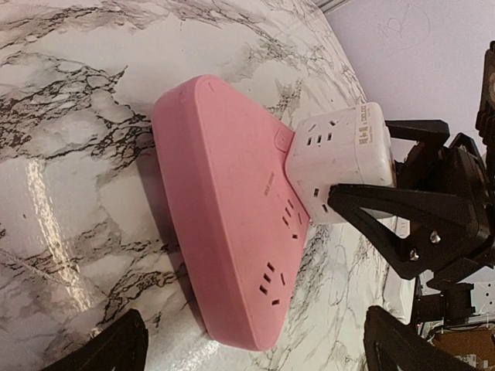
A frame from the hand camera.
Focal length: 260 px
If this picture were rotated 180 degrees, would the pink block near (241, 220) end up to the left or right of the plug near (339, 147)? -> right
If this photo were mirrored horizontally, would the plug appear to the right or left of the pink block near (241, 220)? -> left
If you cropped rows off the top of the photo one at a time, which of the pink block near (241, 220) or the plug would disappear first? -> the plug
